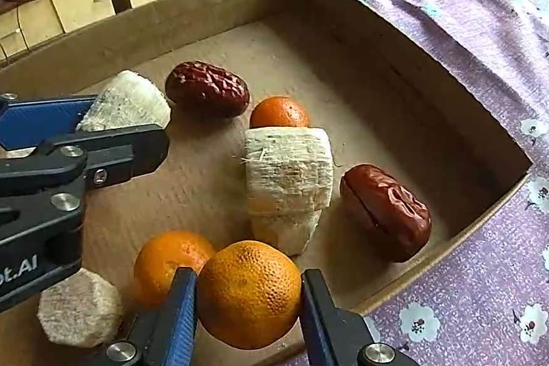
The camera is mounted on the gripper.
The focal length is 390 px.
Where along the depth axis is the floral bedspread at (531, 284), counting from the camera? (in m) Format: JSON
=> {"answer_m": 0.153}
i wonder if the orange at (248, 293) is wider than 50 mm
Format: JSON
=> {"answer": false}
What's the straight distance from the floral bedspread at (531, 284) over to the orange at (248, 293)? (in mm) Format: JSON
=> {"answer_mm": 157}
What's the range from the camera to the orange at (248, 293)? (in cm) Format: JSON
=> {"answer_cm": 10.3}
